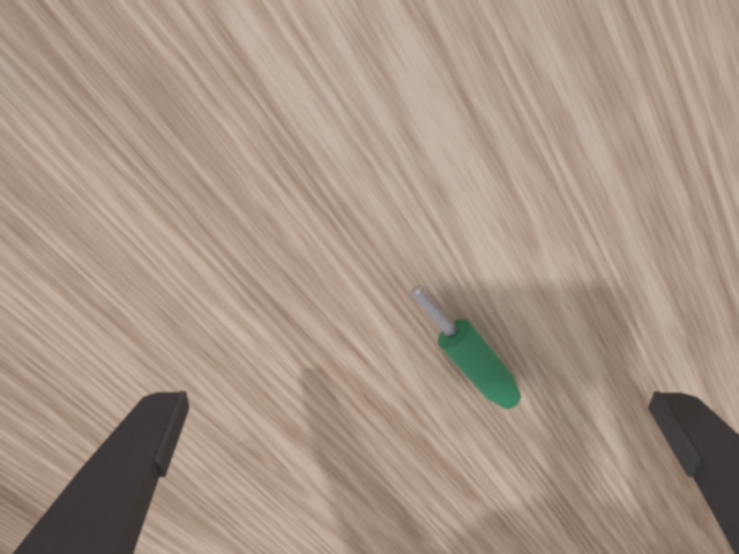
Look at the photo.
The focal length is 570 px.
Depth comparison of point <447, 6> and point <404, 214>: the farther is point <404, 214>.
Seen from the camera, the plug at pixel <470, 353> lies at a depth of 15.1 centimetres.
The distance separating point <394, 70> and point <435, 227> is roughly 3.9 centimetres.
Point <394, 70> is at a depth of 12.3 centimetres.
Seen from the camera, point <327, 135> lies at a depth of 13.1 centimetres.
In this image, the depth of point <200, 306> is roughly 15.6 centimetres.
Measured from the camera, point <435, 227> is 14.3 centimetres away.
